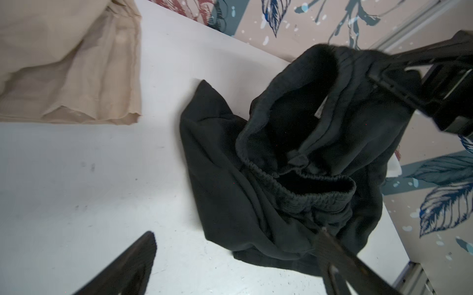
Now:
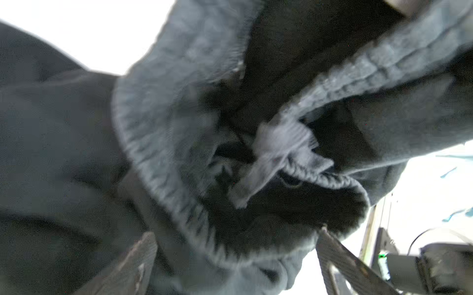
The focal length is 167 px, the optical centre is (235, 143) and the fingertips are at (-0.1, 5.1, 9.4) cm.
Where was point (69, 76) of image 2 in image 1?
[229, 117]
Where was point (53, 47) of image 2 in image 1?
[224, 102]
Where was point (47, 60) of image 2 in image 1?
[223, 107]
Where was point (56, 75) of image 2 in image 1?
[224, 115]
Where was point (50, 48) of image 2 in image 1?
[224, 102]
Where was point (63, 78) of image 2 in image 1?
[227, 117]
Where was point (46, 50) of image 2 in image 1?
[223, 104]
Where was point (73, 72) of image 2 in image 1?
[229, 115]
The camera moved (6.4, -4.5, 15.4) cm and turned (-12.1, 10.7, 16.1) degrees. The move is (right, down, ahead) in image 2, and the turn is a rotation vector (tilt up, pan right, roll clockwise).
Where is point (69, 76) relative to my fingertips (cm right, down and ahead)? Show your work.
Match in image 1: (229, 117)
Lens distortion: small
With the camera's turn undone = (229, 117) rotated by (12.1, -10.7, -16.1) degrees = (183, 86)
Disparity in x = 183 − 69 = 114 px
Pixels from centre = 183 − 235 = -52 px
Depth = (focal length × move right − pixels from centre × move ahead) / disparity = (167 × 6.4 − (-52) × 15.4) / 114 = (1068.8 − (-800.8)) / 114 = 1869.6 / 114 = 16.4 cm
Right of the camera ≈ -16.4 cm
Down from the camera ≈ -6.2 cm
Offset = (right, down, depth) − fingertips = (-16.4, -6.2, 16.4) − (-0.1, 5.1, 9.4) = (-16.3, -11.3, 7.0) cm
If I closed now, would that point be between the fingertips? no
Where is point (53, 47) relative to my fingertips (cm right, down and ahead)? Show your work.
Match in image 1: (224, 102)
Lens distortion: small
With the camera's turn undone = (224, 102) rotated by (12.1, -10.7, -16.1) degrees = (172, 70)
Disparity in x = 172 − 53 = 119 px
Pixels from centre = 172 − 235 = -63 px
Depth = (focal length × move right − pixels from centre × move ahead) / disparity = (167 × 6.4 − (-63) × 15.4) / 119 = (1068.8 − (-970.2)) / 119 = 2039 / 119 = 17.1 cm
Right of the camera ≈ -18.8 cm
Down from the camera ≈ -9.3 cm
Offset = (right, down, depth) − fingertips = (-18.8, -9.3, 17.1) − (-0.1, 5.1, 9.4) = (-18.7, -14.4, 7.7) cm
If I closed now, would that point be between the fingertips? no
